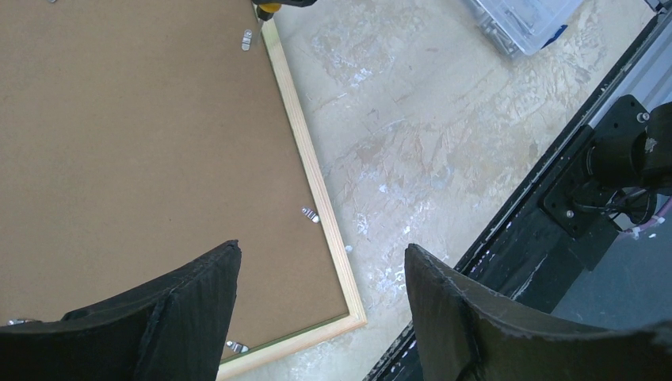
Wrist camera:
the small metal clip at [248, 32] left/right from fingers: left by 8.8cm
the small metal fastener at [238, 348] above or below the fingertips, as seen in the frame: below
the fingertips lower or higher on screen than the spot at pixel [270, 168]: lower
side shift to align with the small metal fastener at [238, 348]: left by 9.3cm
